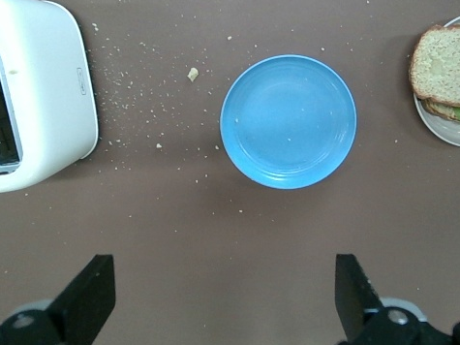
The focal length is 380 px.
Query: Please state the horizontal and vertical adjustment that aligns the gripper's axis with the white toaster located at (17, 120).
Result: 23.8 cm to the left; 4.2 cm up
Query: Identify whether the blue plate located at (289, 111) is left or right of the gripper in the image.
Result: Right
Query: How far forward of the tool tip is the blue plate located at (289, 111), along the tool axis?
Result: 39.9 cm
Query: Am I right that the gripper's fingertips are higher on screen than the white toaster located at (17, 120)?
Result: No
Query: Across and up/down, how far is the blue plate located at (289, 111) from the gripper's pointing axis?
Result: 6.7 cm to the right; 4.0 cm up
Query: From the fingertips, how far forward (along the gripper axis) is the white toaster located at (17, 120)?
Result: 23.6 cm
